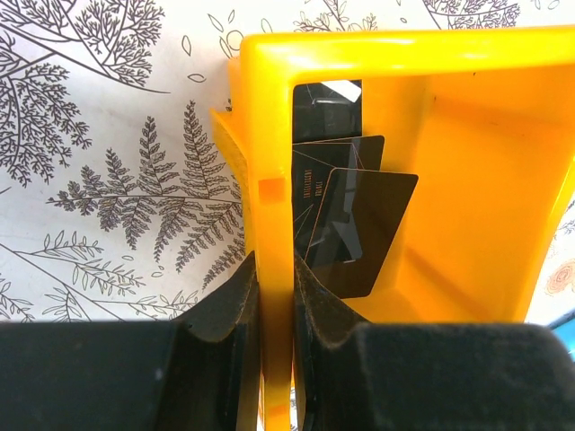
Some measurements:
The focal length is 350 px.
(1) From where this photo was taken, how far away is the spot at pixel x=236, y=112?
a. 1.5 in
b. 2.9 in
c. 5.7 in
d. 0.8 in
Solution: c
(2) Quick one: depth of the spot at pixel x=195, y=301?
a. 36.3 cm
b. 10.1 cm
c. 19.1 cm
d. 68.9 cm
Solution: c
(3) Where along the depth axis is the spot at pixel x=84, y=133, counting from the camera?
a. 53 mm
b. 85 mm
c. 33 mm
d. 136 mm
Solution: d
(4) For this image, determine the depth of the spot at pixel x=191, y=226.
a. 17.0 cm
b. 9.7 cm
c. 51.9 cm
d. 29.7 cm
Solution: a
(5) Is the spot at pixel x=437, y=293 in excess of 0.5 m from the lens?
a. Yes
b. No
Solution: b
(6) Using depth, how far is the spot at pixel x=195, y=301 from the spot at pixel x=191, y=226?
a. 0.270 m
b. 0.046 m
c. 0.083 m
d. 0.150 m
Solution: b
